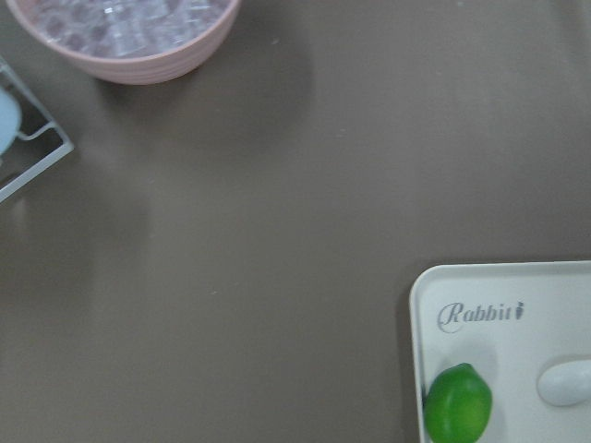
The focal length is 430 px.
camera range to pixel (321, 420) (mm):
372
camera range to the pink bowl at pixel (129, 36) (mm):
379
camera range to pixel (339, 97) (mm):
440
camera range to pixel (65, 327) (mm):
367
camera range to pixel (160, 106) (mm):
418
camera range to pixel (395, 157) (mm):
432
